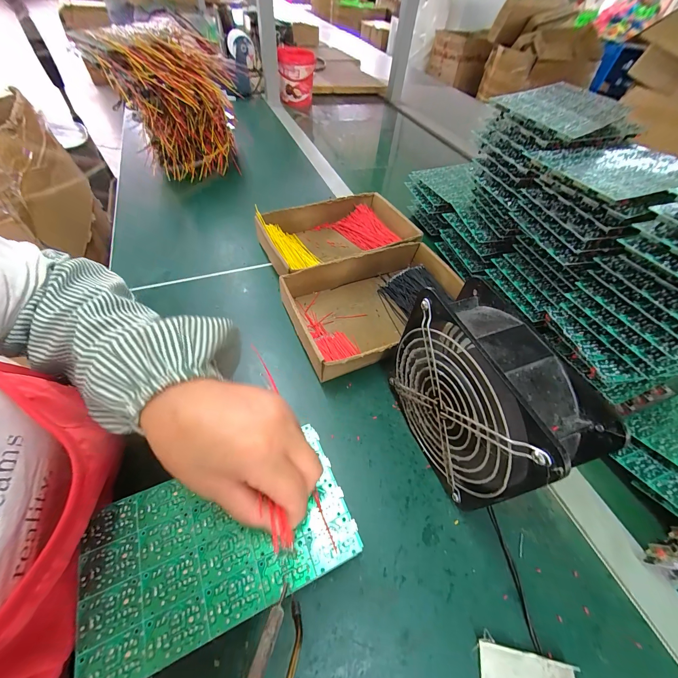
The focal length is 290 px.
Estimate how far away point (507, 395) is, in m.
0.225
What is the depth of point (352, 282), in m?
0.412
